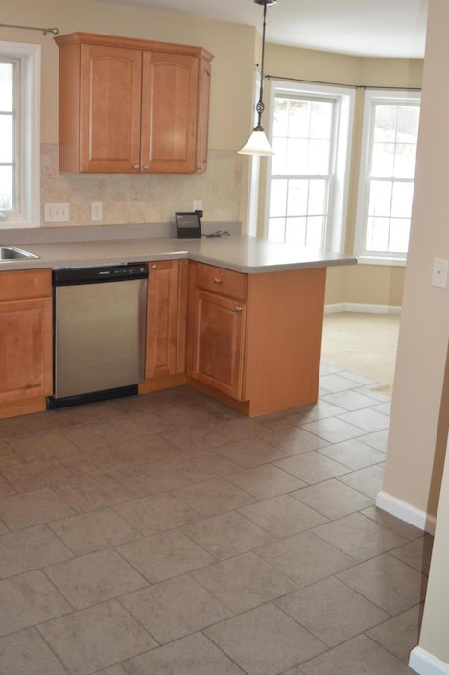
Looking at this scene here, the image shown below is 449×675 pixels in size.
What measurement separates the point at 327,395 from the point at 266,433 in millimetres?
866

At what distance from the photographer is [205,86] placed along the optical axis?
479 cm

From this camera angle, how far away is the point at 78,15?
14.3ft

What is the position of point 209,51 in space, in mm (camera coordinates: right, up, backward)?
(-103, 1993, -4990)

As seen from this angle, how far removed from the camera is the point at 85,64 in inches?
165

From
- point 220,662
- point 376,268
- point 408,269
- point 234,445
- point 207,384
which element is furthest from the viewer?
point 376,268

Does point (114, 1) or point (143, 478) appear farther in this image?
point (114, 1)

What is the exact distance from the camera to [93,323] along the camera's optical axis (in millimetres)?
4121

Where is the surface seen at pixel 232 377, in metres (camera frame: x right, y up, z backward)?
(0.05, -0.23, -4.22)

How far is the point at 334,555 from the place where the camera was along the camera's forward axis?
2.86 meters

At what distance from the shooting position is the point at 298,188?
6.74m

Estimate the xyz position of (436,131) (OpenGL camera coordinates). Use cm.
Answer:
(81, 79, -280)

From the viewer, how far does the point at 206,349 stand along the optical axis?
4.41 metres

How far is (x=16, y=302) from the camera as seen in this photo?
384 cm

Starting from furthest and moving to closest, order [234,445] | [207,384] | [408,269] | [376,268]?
[376,268], [207,384], [234,445], [408,269]

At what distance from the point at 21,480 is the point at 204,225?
2.56m

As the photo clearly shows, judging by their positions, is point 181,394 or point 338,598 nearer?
point 338,598

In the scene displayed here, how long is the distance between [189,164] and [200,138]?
0.19 meters

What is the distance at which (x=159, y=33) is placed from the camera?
15.5 feet

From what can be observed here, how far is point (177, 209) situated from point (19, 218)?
3.73ft

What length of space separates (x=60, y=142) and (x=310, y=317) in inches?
74.2

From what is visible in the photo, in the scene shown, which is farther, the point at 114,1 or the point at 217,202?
the point at 217,202

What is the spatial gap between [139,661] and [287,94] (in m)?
5.25
